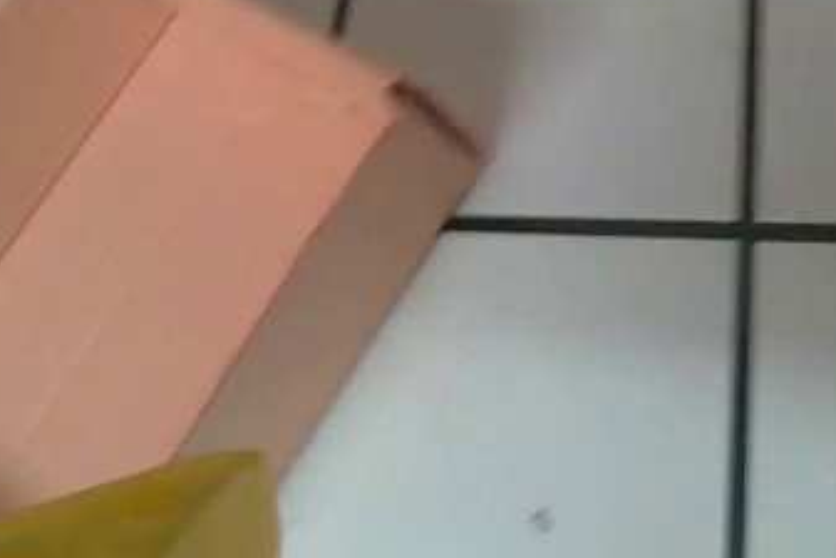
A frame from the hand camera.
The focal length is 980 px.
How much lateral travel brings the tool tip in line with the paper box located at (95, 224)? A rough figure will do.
Left 116 millimetres.
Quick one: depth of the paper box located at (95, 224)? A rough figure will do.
240 millimetres.
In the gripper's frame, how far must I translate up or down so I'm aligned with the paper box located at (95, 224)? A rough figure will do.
Down 54 millimetres.
